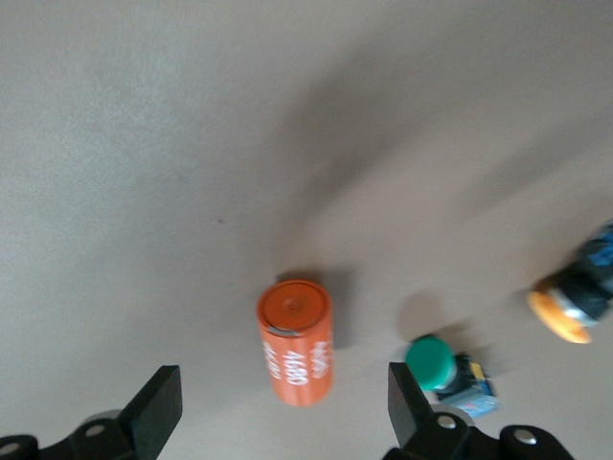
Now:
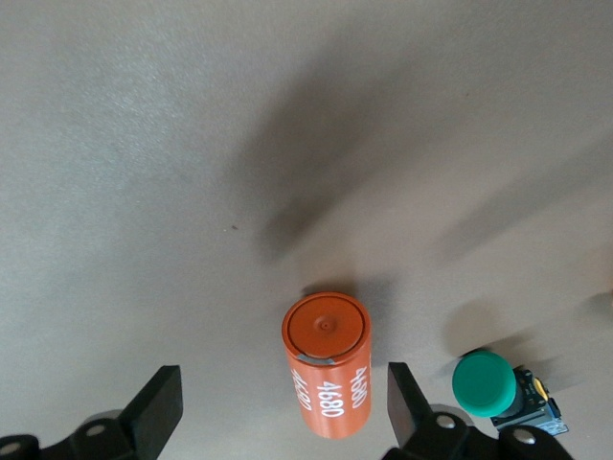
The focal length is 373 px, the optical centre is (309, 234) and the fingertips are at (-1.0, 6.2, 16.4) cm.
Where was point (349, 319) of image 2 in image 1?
[312, 300]
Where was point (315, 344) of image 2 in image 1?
[284, 319]
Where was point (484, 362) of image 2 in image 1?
[429, 346]
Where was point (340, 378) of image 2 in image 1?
[303, 348]
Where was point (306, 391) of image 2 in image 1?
[276, 361]
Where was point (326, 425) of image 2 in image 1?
[292, 392]
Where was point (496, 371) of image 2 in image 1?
[438, 353]
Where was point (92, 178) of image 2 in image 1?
[106, 175]
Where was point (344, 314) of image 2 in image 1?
[309, 297]
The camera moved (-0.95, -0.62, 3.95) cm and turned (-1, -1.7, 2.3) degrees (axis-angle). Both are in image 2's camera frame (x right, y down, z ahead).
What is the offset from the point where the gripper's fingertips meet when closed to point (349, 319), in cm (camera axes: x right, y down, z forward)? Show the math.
Match in image 1: (312, 300)
Lens distortion: small
With the camera's turn undone = (312, 300) rotated by (1, 1.7, -2.3) degrees = (326, 293)
Parallax in y = 293 - 319 = -26 px
Pixels from centre = 293 - 234 = 59 px
Depth = (focal length * move down - pixels from centre * move ahead) / parallax = (373 * (-0.62) - 59 * 3.95) / (-26) = (-231.26 - 233.05) / (-26) = -464.31 / (-26) = 17.9 cm
Right of the camera = (x - centre x) * depth / focal length = (349 - 309) * 17.9 / 373 = 1.9 cm
Down from the camera = (y - centre y) * depth / focal length = (319 - 234) * 17.9 / 373 = 4.1 cm
Offset = (right, down, depth) - fingertips = (1.9, 4.1, 17.9) - (-1.0, 6.2, 16.4) = (2.9, -2.1, 1.5) cm
Would the fingertips close on that exact spot? no
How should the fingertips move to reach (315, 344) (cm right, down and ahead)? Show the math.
Match in image 1: (284, 319)
Lens distortion: small
With the camera's turn undone = (284, 319) rotated by (1, 1.7, -2.3) degrees = (298, 313)
Parallax in y = 313 - 344 = -31 px
Pixels from centre = 313 - 234 = 79 px
Depth = (focal length * move down - pixels from centre * move ahead) / parallax = (373 * (-0.62) - 79 * 3.95) / (-31) = (-231.26 - 312.05) / (-31) = -543.31 / (-31) = 17.5 cm
Right of the camera = (x - centre x) * depth / focal length = (315 - 309) * 17.5 / 373 = 0.3 cm
Down from the camera = (y - centre y) * depth / focal length = (344 - 234) * 17.5 / 373 = 5.2 cm
Offset = (right, down, depth) - fingertips = (0.3, 5.2, 17.5) - (-1.0, 6.2, 16.4) = (1.3, -1.0, 1.1) cm
Would the fingertips close on that exact spot? maybe
